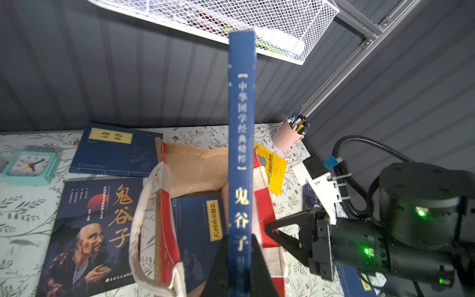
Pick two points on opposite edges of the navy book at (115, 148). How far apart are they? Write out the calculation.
Real span ≈ 13.0 cm
Edge pixels: (112, 175), (119, 127)
Span in the image = √((119 − 112)² + (175 − 127)²) = 49 px
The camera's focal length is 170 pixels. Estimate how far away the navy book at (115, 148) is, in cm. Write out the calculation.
Depth = focal length × real span ÷ span in the image = 170 × 13.0 ÷ 49 = 45.1 cm
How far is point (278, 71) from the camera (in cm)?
56.0
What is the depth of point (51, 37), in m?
0.291
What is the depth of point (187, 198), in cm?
43.3
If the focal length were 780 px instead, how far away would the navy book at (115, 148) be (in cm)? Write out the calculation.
Depth = focal length × real span ÷ span in the image = 780 × 13.0 ÷ 49 = 206.9 cm
